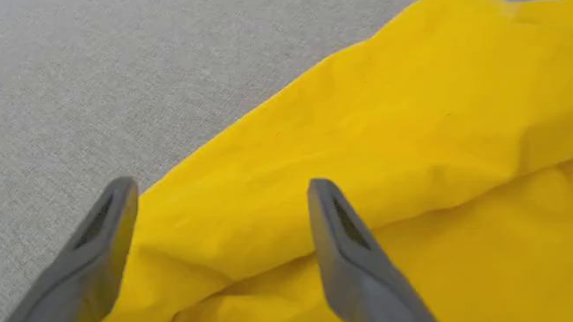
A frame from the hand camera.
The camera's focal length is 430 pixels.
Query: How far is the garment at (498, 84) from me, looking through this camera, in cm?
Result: 18.7 centimetres
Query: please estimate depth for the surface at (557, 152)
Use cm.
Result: 17.5 centimetres
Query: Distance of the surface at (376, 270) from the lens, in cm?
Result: 8.5 centimetres
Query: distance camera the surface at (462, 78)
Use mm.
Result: 198 millimetres
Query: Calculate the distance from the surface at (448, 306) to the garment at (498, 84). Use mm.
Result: 90 millimetres
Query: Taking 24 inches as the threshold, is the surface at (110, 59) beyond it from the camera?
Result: no
